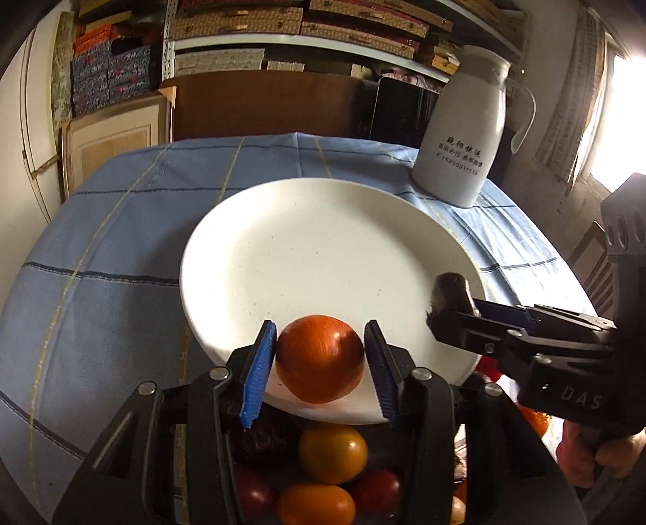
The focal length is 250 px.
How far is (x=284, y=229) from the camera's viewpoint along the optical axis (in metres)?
0.25

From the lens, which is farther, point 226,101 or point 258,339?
point 226,101

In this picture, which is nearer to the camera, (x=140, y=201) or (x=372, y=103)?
(x=140, y=201)

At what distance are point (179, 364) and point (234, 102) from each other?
1047mm

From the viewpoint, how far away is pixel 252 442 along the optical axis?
0.10 m

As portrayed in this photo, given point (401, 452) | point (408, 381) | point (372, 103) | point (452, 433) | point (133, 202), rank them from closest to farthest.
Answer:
1. point (452, 433)
2. point (408, 381)
3. point (401, 452)
4. point (133, 202)
5. point (372, 103)

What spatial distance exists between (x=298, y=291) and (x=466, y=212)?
350 millimetres

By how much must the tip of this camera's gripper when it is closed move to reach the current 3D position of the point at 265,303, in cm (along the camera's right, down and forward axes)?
(-4.1, -0.6, 5.4)

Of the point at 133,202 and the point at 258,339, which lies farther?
the point at 133,202

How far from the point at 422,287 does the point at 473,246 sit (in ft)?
0.50

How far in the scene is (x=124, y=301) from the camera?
0.537ft

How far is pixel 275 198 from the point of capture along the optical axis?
0.26 meters

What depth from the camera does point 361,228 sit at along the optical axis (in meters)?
0.27

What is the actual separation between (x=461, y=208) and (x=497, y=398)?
40.9 cm

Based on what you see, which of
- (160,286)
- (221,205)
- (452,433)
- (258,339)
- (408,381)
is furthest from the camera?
(221,205)

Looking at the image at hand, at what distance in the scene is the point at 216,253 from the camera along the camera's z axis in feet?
0.64

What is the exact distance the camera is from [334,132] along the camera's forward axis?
101.2 cm

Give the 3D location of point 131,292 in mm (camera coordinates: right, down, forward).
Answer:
(-165, 23, 172)

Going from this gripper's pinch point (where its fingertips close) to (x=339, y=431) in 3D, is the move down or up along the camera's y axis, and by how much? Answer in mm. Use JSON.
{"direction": "down", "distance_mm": 48}

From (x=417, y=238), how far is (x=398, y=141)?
96.3 cm

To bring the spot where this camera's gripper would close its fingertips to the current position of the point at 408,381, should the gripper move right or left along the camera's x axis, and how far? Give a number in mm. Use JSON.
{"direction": "right", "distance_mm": 30}

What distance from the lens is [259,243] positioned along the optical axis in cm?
22.7

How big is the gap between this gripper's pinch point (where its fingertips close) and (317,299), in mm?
65

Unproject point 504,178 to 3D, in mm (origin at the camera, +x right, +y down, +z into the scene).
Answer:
(1160, -550, 1165)

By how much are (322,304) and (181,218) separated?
0.19 m

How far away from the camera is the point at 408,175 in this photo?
433mm

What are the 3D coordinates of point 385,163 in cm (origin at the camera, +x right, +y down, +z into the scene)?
(13.0, -20.2, 45.0)
